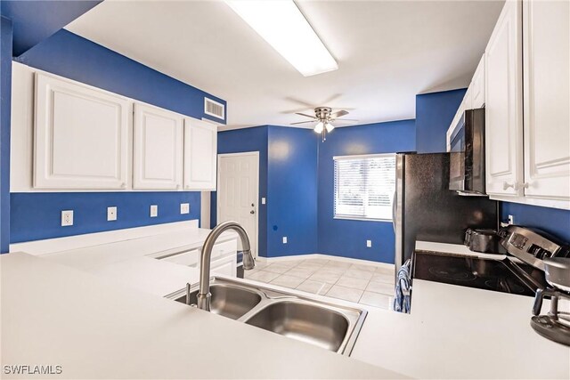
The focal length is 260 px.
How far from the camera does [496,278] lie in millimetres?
1361

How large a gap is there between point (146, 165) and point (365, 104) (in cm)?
275

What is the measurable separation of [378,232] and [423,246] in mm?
2424

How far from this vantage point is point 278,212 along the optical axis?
15.2 ft

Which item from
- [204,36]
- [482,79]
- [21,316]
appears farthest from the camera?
[204,36]

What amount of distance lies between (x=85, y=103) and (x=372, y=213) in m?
4.05

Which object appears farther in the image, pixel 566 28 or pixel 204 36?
pixel 204 36

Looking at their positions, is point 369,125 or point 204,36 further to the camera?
point 369,125

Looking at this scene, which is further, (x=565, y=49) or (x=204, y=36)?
(x=204, y=36)

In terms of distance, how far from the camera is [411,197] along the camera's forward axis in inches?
88.3

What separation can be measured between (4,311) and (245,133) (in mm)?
4453

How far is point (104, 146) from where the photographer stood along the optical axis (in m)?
1.86

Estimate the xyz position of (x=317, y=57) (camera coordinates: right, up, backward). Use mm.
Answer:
(274, 1120, -2154)

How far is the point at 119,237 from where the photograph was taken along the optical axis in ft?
7.29

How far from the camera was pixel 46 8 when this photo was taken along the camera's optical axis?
4.03 feet

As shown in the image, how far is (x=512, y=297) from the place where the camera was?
1109 millimetres

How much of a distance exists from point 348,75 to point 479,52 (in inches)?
41.8

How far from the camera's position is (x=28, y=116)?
1.49 m

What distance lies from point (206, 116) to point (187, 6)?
4.95 feet

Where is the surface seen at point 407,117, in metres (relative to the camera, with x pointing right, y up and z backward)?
(1.94, 1.14, -4.04)

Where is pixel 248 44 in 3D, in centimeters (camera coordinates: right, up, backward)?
(-29, 115, -203)

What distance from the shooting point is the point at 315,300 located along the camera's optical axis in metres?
1.02

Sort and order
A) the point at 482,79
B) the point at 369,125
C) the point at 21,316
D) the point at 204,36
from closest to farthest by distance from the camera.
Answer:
the point at 21,316
the point at 482,79
the point at 204,36
the point at 369,125
